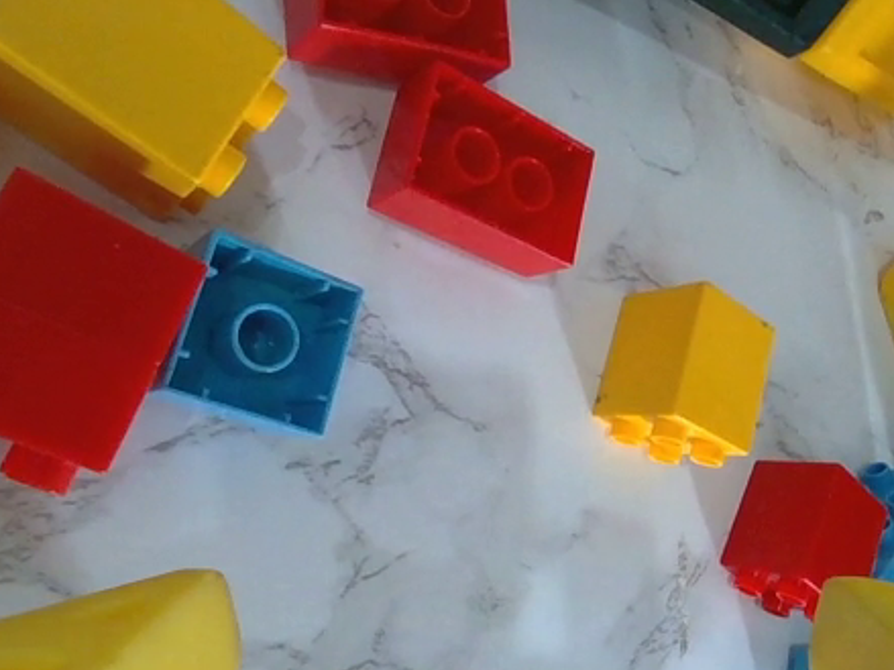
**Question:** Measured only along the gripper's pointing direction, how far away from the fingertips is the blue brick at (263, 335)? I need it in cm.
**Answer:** 7.0 cm.

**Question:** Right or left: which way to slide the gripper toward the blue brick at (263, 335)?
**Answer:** Left.

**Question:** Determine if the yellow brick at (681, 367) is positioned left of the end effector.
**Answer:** No.

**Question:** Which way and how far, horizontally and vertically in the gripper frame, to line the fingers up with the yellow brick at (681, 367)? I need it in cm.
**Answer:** Right 3.9 cm; down 2.9 cm.

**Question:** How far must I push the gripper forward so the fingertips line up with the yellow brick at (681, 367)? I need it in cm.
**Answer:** 11.2 cm.

